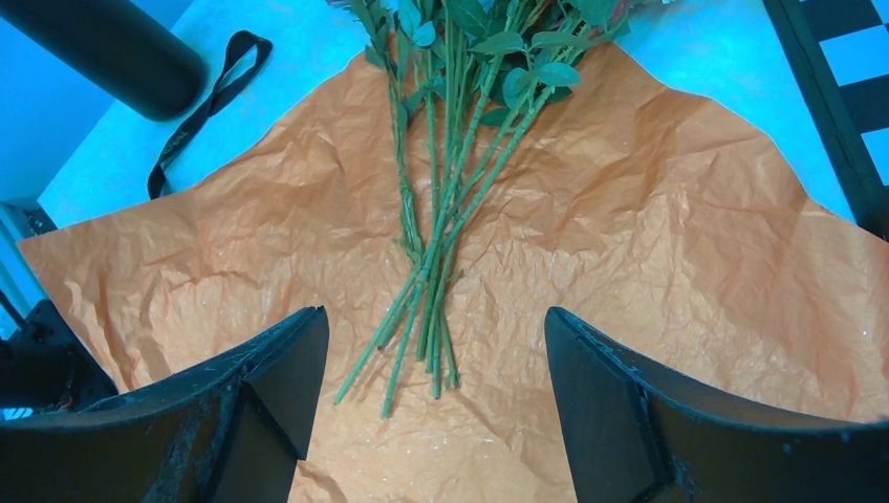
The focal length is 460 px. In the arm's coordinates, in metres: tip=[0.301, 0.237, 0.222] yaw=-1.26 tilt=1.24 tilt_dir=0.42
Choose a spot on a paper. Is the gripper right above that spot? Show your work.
Paper: pixel (649, 225)
Spot straight below the gripper: (521, 375)
Gap right in the image ~ 0.097 m
Gap up in the image ~ 0.094 m
Image right, in the arm's axes = (cos(yaw), sin(yaw)) = (cos(-1.26), sin(-1.26)) = (0.306, -0.952)
Image up, in the arm's axes = (-sin(yaw), cos(yaw)) = (0.952, 0.306)
Move = gap right * image right + gap up * image up = 0.097 * (0.306, -0.952) + 0.094 * (0.952, 0.306) = (0.119, -0.064) m
Target = tip + move = (0.301, 0.237) + (0.119, -0.064) = (0.420, 0.173) m
Distance to move = sqrt(0.119**2 + (-0.064)**2) = 0.135 m
Lined up (within 0.02 m)? 0.135 >= 0.02, so no
